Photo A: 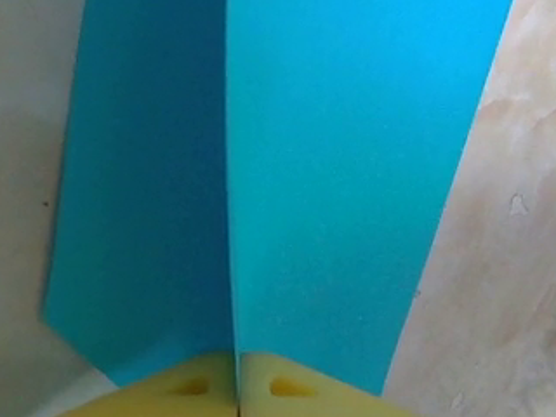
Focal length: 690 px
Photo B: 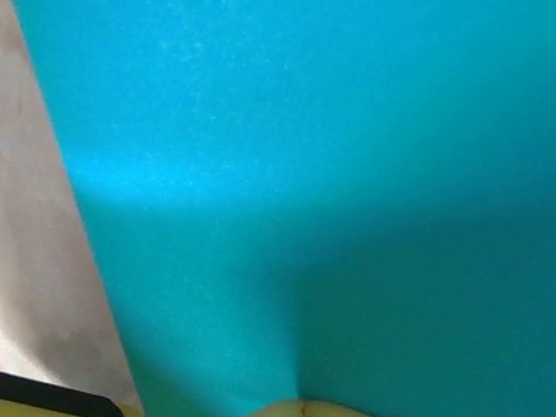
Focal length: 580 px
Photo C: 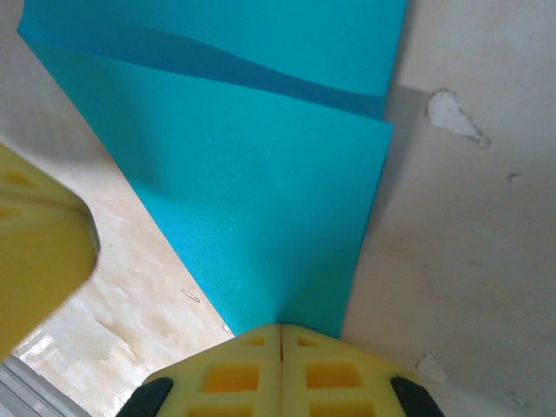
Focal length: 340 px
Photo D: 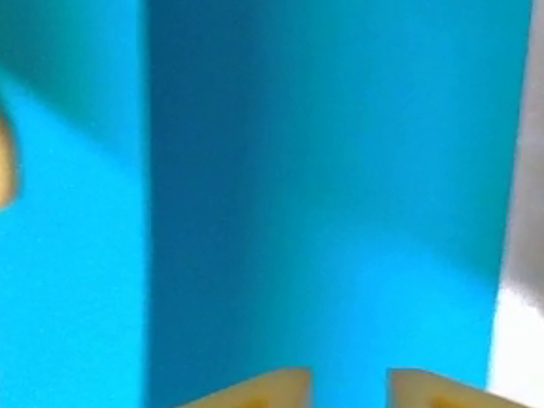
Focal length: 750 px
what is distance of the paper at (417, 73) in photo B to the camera 6.0 cm from the camera.
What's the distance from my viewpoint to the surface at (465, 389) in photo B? It's 7.1 cm away.
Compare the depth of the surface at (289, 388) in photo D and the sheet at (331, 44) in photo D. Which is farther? It's the sheet at (331, 44) in photo D.
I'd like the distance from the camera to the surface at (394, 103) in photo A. Its depth is about 11.9 cm.
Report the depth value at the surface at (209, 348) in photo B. Maybe 10.1 cm.
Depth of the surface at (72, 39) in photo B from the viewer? Approximately 9.4 cm.
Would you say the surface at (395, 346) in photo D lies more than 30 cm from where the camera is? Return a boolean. false
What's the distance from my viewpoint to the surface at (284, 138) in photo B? Around 7.4 cm.
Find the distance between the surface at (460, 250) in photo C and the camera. 6.4 cm from the camera.
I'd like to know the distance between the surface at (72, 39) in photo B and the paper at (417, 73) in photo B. Best guess: 6.0 cm.
